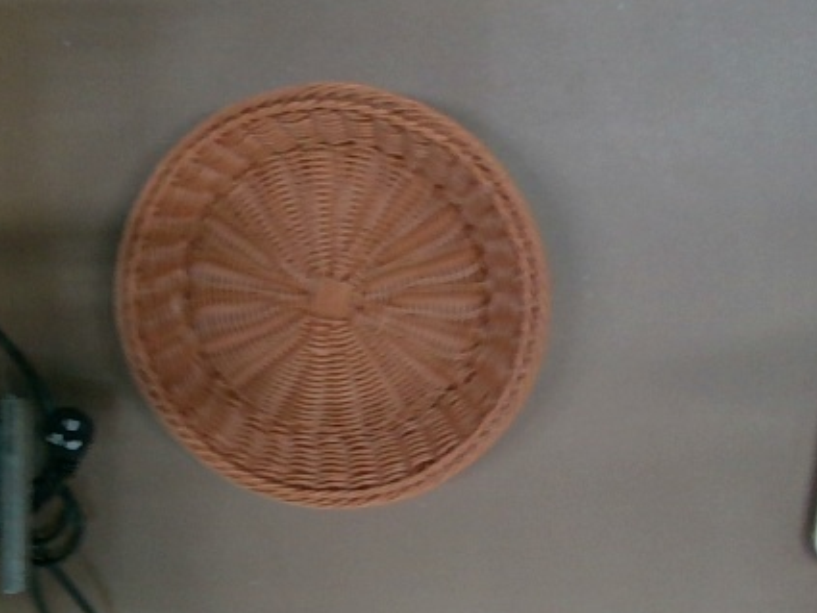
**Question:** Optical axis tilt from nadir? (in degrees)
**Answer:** 12 deg

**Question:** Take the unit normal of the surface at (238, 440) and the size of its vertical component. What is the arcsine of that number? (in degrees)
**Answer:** 43 deg

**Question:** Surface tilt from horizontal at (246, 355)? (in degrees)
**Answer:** 1 deg

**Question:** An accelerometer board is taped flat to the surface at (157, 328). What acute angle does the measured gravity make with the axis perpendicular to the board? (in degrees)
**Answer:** 48 deg

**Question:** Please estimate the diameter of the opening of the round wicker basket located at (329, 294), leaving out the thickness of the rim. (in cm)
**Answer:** 27 cm

